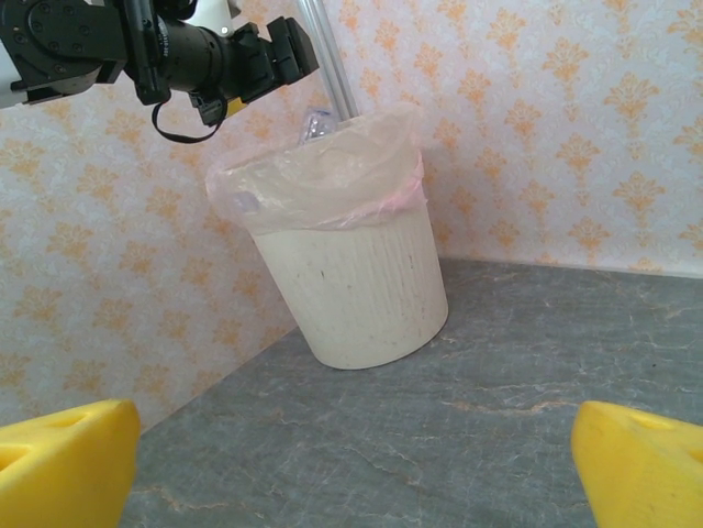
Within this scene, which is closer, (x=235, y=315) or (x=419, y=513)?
(x=419, y=513)

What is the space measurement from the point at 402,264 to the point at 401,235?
36mm

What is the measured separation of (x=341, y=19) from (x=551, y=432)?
0.758 metres

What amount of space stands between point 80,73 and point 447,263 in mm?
625

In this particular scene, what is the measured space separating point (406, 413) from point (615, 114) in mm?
454

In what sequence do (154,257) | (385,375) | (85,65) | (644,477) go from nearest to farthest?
(644,477) < (85,65) < (385,375) < (154,257)

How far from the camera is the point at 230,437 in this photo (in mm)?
538

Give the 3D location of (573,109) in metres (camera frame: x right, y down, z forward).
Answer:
(0.295, -0.204, 0.576)

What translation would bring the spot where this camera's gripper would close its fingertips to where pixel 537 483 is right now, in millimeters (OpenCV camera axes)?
(148, 147, 254)

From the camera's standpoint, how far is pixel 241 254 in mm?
770

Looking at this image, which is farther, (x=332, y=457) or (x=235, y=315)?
(x=235, y=315)

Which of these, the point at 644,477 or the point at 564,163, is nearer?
the point at 644,477

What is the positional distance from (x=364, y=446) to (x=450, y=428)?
92 mm

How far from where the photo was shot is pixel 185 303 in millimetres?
713

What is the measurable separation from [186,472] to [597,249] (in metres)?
0.636

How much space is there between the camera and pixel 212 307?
743mm

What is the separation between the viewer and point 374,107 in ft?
2.749

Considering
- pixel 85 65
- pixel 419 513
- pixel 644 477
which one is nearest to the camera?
pixel 644 477

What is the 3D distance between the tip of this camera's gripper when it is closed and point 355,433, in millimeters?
407

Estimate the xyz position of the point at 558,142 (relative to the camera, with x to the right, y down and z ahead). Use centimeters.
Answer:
(29.0, -16.9, 61.1)

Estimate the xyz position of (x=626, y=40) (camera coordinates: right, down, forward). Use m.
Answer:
(0.318, -0.259, 0.500)

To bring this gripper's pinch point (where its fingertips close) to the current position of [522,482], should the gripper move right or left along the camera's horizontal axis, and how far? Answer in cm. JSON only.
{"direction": "right", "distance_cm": 13.8}

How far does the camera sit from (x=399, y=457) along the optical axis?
421mm

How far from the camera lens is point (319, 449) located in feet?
1.532

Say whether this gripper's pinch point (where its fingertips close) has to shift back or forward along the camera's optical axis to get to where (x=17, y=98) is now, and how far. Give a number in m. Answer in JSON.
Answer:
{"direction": "forward", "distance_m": 0.204}

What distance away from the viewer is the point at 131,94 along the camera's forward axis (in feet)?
2.105

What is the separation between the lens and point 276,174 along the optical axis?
46.0 cm
